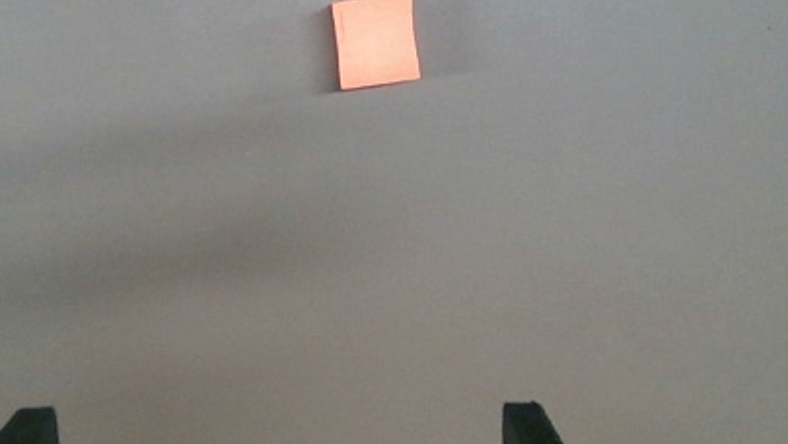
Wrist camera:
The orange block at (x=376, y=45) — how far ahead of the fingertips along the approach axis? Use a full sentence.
The gripper's remaining advance to be level with the orange block at (x=376, y=45) is 41.0 cm.

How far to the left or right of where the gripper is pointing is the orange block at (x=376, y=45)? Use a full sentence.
The side-to-side move that centers the gripper on the orange block at (x=376, y=45) is 4.8 cm right.

